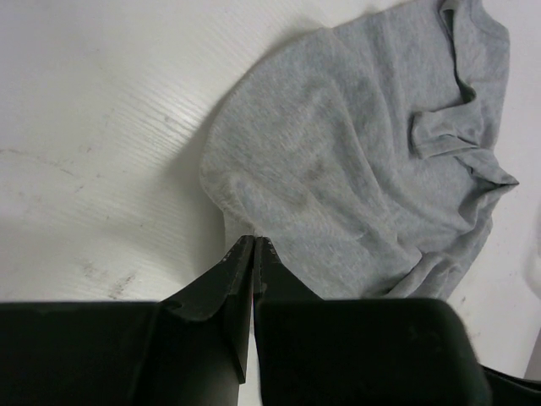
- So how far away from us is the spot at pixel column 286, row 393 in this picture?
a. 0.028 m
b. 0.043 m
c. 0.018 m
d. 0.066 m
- a
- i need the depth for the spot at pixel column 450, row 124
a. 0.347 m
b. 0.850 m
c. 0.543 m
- a
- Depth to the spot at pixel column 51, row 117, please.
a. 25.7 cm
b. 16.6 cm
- b
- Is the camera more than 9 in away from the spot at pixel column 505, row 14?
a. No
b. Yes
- b
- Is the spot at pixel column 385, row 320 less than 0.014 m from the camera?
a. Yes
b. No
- b
